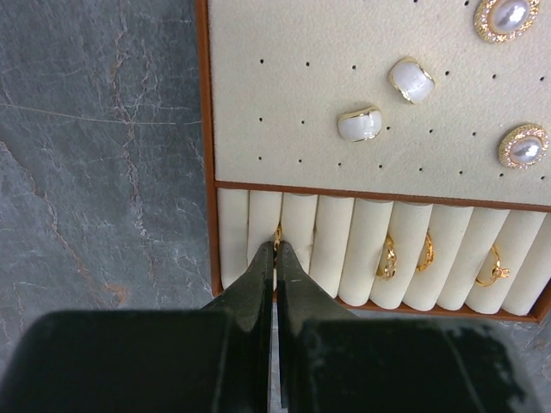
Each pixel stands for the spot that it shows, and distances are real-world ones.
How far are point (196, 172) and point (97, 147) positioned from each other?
0.147 ft

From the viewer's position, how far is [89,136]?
5.76 inches

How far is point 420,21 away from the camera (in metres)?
0.097

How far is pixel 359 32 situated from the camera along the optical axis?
10.0 cm

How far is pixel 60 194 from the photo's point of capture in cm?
16.3

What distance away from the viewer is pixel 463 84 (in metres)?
0.105

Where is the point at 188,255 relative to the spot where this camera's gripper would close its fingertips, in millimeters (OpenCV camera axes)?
(-47, 7, 30)

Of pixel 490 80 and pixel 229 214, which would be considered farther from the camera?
pixel 229 214

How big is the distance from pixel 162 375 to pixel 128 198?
147mm

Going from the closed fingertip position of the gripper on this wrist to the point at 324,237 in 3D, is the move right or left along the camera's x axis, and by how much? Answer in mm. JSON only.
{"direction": "right", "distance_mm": 20}

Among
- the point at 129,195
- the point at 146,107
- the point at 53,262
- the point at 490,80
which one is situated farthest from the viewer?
the point at 53,262

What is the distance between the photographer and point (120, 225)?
0.171 meters

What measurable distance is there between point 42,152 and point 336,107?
0.133 meters

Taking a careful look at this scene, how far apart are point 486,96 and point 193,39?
0.103 metres

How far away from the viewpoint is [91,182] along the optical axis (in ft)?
0.521

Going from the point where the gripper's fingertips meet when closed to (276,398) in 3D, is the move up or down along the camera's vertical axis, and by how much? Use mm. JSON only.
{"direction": "down", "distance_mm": 42}

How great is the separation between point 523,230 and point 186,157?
14.3cm

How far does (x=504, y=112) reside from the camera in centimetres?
10.9

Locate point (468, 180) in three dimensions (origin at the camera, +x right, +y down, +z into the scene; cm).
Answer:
(6.9, -1.0, 12.2)

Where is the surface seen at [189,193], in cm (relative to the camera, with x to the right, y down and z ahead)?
(-4.2, -0.7, 15.9)

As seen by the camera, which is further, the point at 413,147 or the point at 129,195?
the point at 129,195

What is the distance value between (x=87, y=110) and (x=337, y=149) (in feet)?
0.346

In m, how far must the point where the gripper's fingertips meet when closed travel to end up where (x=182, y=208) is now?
0.051

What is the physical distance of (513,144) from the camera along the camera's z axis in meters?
0.111

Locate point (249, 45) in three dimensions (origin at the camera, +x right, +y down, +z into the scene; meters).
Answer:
(-0.010, -0.050, 0.104)

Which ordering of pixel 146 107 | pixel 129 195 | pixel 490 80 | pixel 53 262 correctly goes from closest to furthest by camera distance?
pixel 490 80
pixel 146 107
pixel 129 195
pixel 53 262

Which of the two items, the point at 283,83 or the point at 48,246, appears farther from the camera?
the point at 48,246
